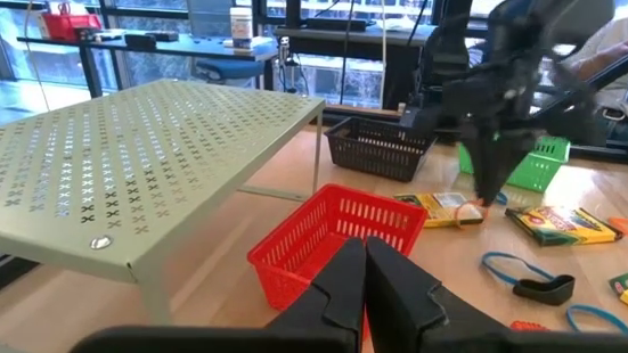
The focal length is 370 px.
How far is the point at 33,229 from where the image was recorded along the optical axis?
178 mm

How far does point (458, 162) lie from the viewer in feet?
2.040

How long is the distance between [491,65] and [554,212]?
0.228 metres

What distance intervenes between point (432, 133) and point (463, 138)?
22.5cm

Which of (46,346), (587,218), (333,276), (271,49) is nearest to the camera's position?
(333,276)

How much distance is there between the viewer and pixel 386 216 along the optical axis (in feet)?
1.250

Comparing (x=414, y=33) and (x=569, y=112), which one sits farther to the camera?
(x=414, y=33)

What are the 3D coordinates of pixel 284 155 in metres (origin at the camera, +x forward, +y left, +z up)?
(0.621, 0.049, 0.035)

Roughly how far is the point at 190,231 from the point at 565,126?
31.6 centimetres

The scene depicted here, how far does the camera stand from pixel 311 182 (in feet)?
1.750

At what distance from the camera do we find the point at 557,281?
1.055 feet

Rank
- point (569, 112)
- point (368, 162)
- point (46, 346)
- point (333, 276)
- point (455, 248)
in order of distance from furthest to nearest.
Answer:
1. point (368, 162)
2. point (455, 248)
3. point (569, 112)
4. point (46, 346)
5. point (333, 276)

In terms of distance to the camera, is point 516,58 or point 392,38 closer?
point 516,58

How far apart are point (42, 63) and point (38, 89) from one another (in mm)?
242

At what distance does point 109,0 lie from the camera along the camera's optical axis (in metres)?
3.283

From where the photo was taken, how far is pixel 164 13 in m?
3.219

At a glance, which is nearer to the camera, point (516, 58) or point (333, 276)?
point (333, 276)

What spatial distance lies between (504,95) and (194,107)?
290 mm

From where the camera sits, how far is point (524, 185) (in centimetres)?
53.7

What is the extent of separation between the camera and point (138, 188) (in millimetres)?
219

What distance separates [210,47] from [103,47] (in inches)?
22.42

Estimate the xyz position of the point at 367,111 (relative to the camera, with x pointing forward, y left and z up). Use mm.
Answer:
(834, -121, 147)

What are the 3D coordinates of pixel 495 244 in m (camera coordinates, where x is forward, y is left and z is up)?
(0.409, -0.206, -0.077)
